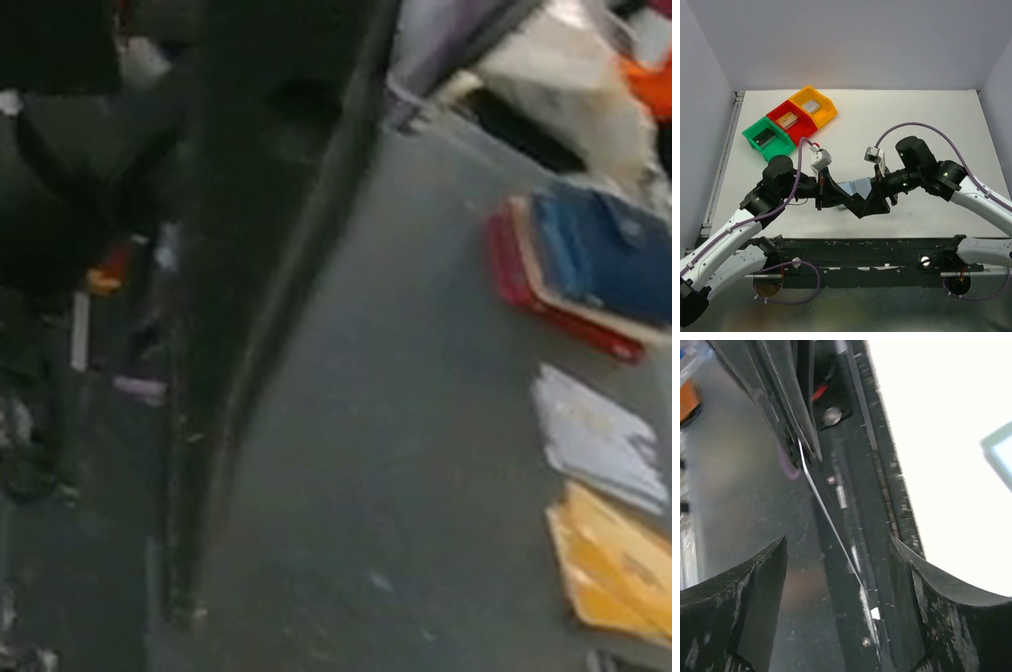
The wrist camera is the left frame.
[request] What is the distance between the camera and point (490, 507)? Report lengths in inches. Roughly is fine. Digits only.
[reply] 27
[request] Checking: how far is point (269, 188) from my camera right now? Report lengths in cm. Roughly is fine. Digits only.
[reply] 15
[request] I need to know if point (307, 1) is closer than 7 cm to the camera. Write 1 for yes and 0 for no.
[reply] 0
